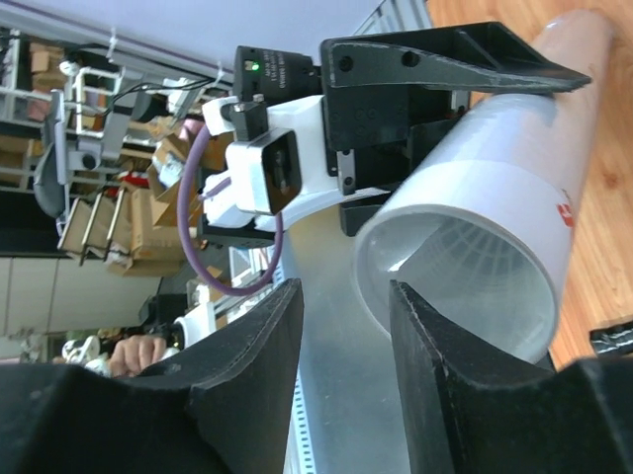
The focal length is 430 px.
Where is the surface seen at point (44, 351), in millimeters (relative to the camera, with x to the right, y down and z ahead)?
(-2330, 983, 3827)

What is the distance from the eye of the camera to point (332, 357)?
2.334ft

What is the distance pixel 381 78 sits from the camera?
0.216m

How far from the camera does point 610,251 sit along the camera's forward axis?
371mm

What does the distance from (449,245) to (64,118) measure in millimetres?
641

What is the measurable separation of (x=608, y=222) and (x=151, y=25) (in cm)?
63.9

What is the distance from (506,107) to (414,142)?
0.084 m

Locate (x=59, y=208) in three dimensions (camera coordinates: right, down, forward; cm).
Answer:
(-36.2, -4.0, 62.9)

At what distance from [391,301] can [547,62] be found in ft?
0.492

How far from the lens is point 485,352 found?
78mm

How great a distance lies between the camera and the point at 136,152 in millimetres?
3605

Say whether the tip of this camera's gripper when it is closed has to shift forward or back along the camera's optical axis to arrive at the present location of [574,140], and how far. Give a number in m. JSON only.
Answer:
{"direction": "forward", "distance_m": 0.019}

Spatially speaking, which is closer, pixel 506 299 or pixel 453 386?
pixel 453 386

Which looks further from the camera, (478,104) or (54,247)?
(54,247)

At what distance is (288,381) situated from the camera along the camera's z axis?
0.109m

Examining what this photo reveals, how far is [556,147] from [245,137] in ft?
0.504

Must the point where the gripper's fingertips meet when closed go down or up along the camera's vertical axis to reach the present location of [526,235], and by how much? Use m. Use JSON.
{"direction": "up", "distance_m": 0.018}

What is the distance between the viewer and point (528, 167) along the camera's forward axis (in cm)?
13.5

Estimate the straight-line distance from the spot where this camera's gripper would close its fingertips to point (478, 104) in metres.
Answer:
0.125

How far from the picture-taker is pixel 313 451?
0.743 meters

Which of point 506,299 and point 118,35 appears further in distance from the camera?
point 118,35

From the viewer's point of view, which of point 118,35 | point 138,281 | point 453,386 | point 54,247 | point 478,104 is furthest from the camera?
point 138,281

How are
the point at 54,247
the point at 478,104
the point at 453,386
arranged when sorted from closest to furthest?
the point at 453,386 < the point at 478,104 < the point at 54,247

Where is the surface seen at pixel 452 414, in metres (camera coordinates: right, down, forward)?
(0.021, 0.027, 0.062)

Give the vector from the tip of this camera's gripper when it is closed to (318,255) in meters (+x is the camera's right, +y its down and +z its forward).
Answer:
(0.000, 0.015, 0.609)

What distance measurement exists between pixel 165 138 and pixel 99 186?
179.9cm

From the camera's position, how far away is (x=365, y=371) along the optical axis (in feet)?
2.114
